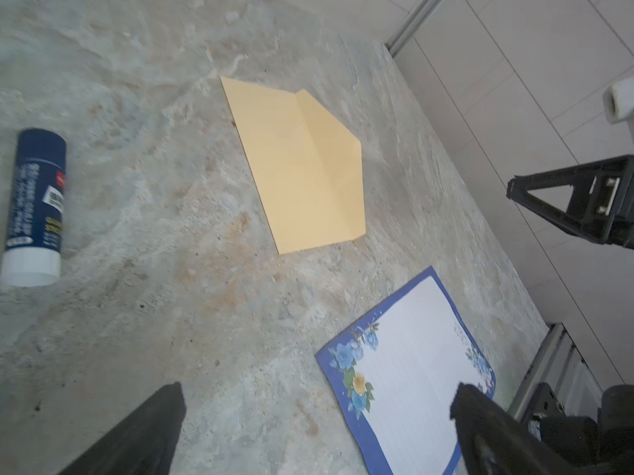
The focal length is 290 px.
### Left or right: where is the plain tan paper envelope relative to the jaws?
left

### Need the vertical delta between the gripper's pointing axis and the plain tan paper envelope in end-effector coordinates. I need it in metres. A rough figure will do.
up: 0.01

